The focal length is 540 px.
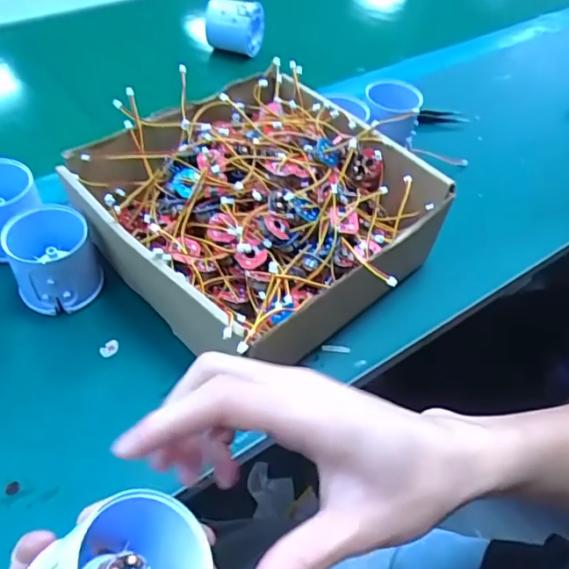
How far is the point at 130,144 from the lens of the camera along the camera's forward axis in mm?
389

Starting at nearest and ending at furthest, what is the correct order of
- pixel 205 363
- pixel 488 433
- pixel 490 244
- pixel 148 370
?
pixel 205 363 < pixel 488 433 < pixel 148 370 < pixel 490 244

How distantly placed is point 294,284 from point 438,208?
0.11 meters

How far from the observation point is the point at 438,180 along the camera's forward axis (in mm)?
382

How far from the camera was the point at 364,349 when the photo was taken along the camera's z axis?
372 millimetres

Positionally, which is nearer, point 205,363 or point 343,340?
point 205,363

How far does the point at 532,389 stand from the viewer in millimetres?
741

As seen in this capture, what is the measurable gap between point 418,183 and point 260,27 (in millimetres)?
352

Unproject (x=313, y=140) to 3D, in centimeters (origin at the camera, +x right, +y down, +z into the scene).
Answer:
(2.0, -10.2, 38.6)

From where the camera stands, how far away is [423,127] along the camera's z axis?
0.54 m

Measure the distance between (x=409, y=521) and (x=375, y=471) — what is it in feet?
0.08

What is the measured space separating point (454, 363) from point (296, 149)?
1.590 ft

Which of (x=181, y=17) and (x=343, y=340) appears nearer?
(x=343, y=340)

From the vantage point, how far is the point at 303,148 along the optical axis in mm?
389

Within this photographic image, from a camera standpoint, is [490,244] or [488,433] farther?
[490,244]

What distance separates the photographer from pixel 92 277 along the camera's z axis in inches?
14.52

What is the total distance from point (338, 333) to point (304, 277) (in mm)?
51

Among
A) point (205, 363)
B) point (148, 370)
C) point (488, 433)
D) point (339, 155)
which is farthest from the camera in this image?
point (339, 155)

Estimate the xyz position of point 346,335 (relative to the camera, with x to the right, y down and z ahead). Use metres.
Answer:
(0.043, 0.035, 0.375)

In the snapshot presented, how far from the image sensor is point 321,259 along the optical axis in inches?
13.75

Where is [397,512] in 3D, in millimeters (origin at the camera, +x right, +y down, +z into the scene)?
(45, 90, 215)

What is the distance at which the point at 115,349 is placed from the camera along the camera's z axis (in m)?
0.35

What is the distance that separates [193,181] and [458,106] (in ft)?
1.09
